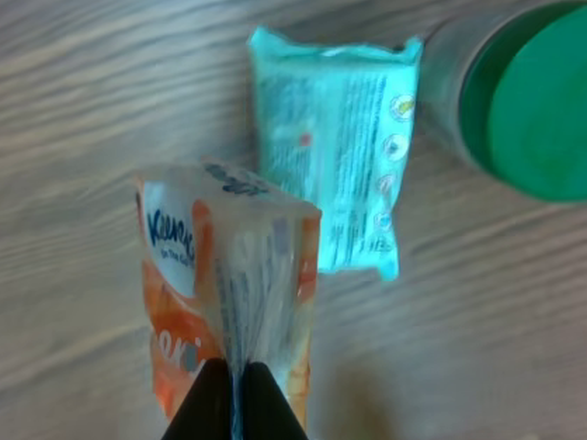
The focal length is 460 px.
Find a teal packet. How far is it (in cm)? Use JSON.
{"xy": [334, 92], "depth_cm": 20.4}
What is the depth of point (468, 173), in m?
0.25
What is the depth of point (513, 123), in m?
0.15
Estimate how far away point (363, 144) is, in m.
0.22
